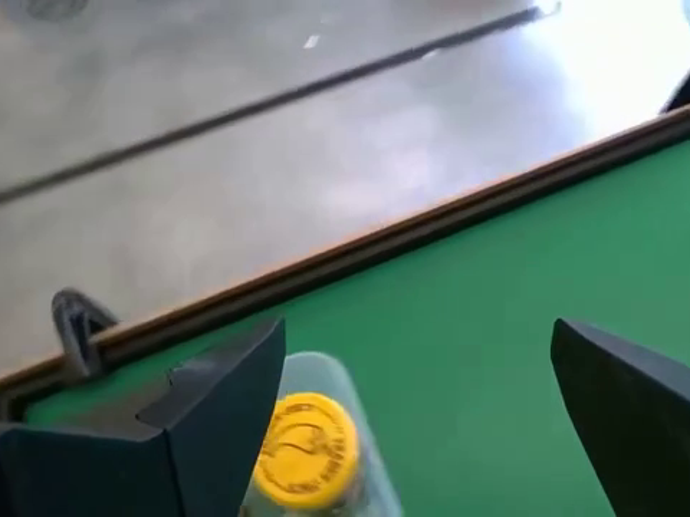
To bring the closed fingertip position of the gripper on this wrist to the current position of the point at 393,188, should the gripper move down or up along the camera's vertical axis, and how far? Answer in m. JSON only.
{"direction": "up", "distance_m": 0.236}

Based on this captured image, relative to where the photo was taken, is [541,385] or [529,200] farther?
[529,200]

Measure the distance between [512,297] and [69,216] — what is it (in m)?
1.532

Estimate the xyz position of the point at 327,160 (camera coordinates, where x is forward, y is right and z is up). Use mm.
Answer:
(1527, -57, 320)

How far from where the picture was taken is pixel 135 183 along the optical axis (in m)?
1.553

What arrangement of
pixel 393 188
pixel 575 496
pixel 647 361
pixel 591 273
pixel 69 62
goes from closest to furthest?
pixel 647 361
pixel 575 496
pixel 591 273
pixel 393 188
pixel 69 62

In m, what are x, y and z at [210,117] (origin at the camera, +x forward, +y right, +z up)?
(1.683, -0.475, 0.503)

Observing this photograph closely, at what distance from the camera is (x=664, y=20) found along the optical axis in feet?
5.736

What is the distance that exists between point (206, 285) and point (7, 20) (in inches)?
69.14

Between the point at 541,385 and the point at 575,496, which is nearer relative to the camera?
the point at 575,496

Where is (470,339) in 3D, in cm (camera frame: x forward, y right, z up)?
(33.7, 9.3, -6.0)

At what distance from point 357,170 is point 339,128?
0.201m

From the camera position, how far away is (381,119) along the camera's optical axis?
1.601 meters

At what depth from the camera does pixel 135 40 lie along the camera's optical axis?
196.7 centimetres

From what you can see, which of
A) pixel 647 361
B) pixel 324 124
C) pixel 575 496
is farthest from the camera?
pixel 324 124

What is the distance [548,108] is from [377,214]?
0.734 m

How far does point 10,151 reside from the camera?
5.535ft

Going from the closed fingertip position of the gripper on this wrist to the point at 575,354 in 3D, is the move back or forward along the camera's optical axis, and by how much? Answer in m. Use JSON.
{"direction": "back", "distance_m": 0.018}

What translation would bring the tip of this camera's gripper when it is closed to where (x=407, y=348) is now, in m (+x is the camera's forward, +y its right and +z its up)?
(0.230, 0.030, -0.046)

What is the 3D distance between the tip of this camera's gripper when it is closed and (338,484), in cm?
11.4

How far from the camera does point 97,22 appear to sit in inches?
81.02

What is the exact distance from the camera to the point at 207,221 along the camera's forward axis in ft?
4.721

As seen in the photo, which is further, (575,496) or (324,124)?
(324,124)

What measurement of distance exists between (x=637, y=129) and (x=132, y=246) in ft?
4.446

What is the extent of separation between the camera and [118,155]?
162.6 cm

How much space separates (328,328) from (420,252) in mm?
98

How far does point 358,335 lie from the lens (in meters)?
0.347
